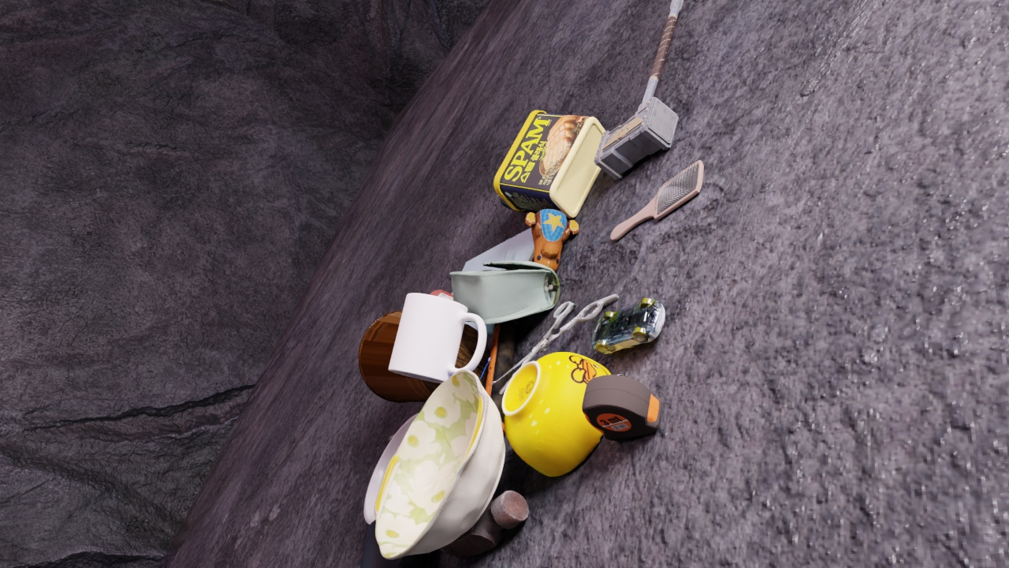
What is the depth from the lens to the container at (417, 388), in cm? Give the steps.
Opposite edges: (357, 352), (473, 352)
Real size across the view: about 15.6 cm
Apparent size = 473 - 357 = 116 px
Focal length: about 720 px
Distance from the camera = focal length * real size / apparent size = 720 * 15.6 / 116 = 96.8 cm
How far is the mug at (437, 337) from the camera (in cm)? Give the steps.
Opposite edges: (398, 329), (485, 350)
Real size across the view: about 10.3 cm
Apparent size = sqrt((485 - 398)^2 + (350 - 329)^2) = 89 px
Distance from the camera = focal length * real size / apparent size = 720 * 10.3 / 89 = 83.3 cm
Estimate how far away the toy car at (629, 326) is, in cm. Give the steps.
Opposite edges: (592, 339), (665, 313)
Real size across the view: about 7.2 cm
Apparent size = sqrt((665 - 592)^2 + (339 - 313)^2) = 77 px
Distance from the camera = focal length * real size / apparent size = 720 * 7.2 / 77 = 67.3 cm
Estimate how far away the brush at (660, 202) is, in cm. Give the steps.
Opposite edges: (610, 235), (704, 173)
Real size across the view: about 12.2 cm
Apparent size = sqrt((704 - 610)^2 + (235 - 173)^2) = 113 px
Distance from the camera = focal length * real size / apparent size = 720 * 12.2 / 113 = 77.7 cm
